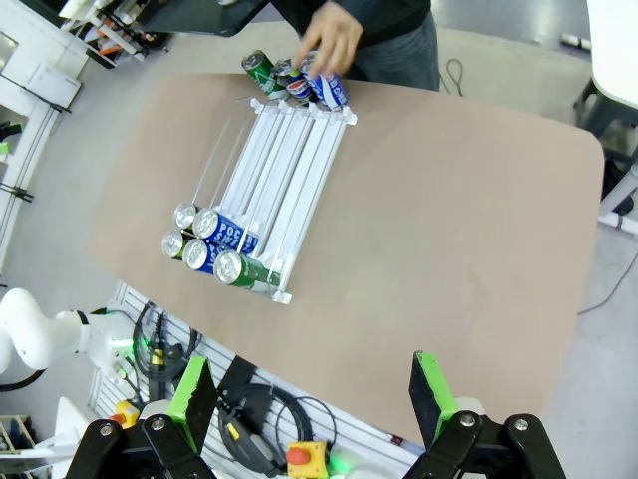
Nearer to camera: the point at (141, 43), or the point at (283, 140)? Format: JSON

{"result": "point at (283, 140)"}

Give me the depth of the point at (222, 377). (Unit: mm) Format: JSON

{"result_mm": 826}

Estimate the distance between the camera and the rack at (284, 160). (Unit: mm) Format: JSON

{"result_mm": 707}

